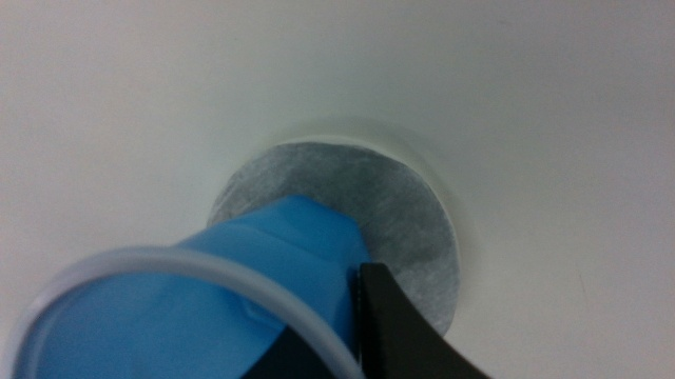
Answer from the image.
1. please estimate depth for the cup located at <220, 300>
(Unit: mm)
Roughly 143 mm.
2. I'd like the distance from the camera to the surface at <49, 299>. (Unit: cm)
Around 17.4 cm.
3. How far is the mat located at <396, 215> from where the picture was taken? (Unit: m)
Depth: 0.140 m.
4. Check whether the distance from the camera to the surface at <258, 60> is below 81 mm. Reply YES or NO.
NO.
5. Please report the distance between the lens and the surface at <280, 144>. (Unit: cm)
It's about 14.4 cm away.
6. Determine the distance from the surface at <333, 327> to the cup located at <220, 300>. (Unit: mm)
It comes to 62 mm.
